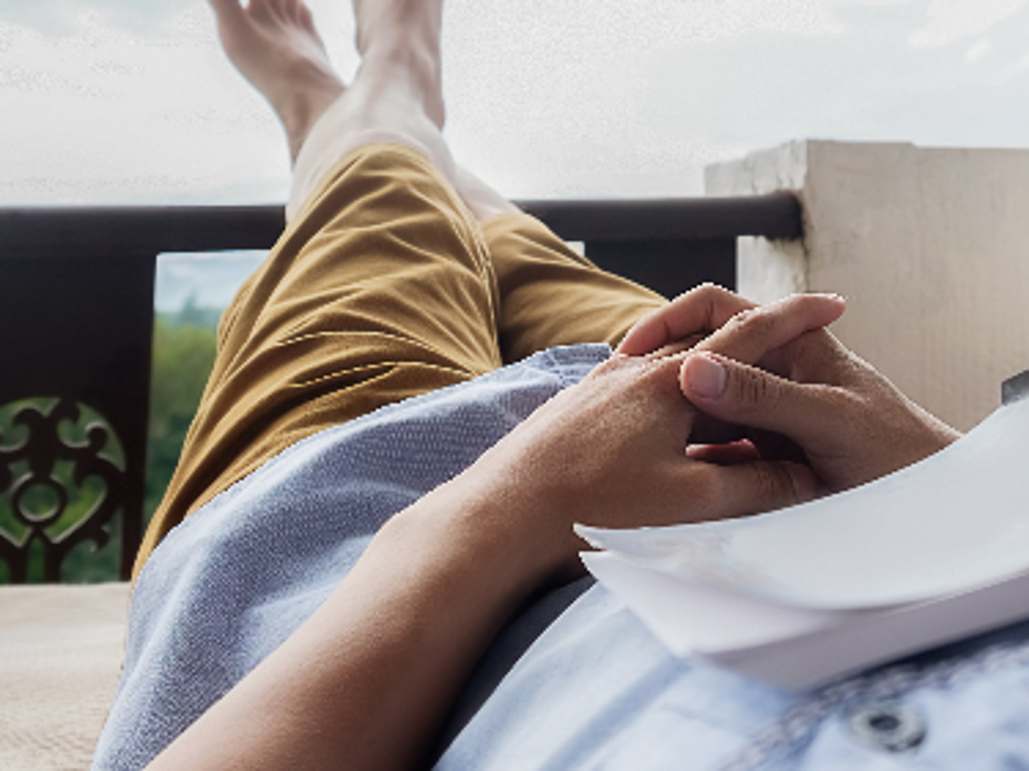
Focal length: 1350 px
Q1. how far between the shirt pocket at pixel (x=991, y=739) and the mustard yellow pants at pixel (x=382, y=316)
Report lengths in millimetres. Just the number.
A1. 527

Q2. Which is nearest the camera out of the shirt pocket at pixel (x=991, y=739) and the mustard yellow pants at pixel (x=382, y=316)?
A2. shirt pocket

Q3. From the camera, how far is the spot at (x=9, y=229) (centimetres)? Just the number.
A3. 100.7

